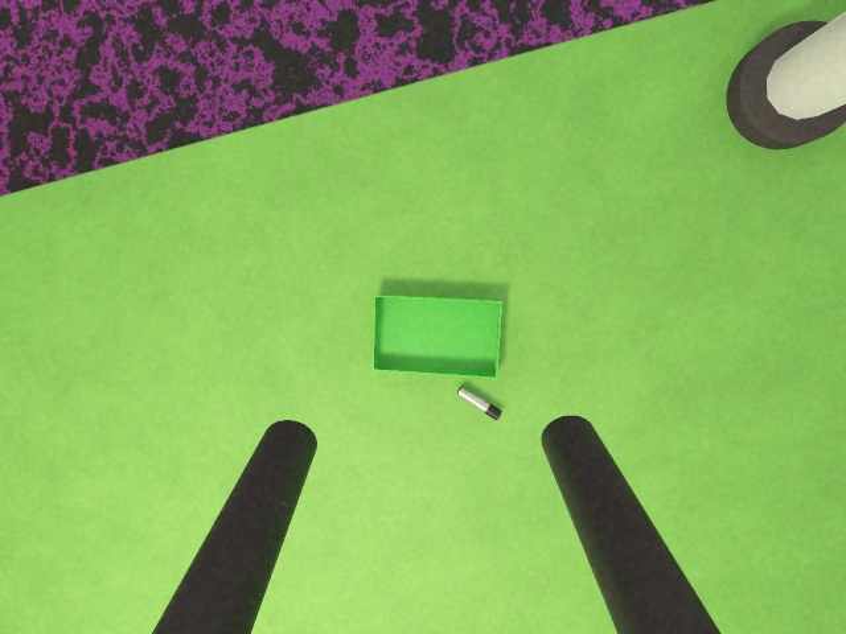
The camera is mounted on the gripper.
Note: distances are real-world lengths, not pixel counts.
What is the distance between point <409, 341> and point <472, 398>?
79 millimetres.
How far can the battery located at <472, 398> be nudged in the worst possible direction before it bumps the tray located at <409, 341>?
12 millimetres.
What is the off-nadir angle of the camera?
9°.
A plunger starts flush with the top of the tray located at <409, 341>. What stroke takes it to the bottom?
18 millimetres.
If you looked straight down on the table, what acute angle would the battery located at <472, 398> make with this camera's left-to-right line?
33°.
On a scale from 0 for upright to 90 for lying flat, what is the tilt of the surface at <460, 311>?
90°.
